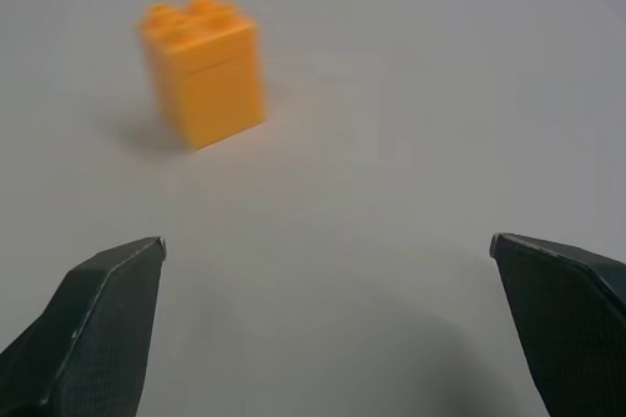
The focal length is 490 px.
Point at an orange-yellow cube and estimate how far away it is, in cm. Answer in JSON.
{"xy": [202, 53], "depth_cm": 15.4}
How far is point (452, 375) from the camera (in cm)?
8.8
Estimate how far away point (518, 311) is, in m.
0.087
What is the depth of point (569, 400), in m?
0.072
